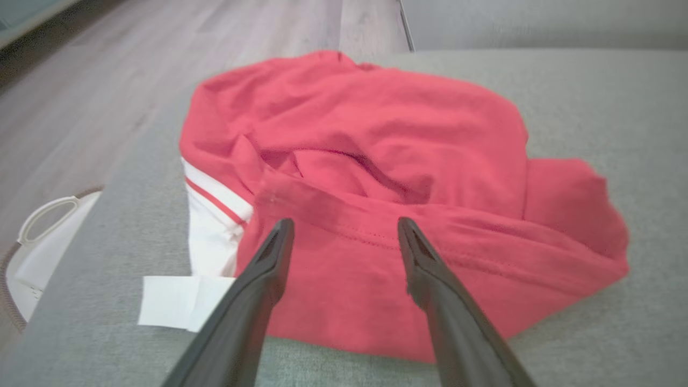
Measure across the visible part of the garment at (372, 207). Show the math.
Actual size: about 25.1 cm
Opposite edges: (184, 169), (625, 260)
Apparent size = sqrt((625 - 184)^2 + (260 - 169)^2) = 450 px
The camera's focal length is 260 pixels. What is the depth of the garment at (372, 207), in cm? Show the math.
Distance = focal length * actual size / apparent size = 260 * 25.1 / 450 = 14.5 cm
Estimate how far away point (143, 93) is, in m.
0.97
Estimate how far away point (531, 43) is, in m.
0.43
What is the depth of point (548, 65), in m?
0.26
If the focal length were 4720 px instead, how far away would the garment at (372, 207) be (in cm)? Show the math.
Distance = focal length * actual size / apparent size = 4720 * 25.1 / 450 = 263.3 cm
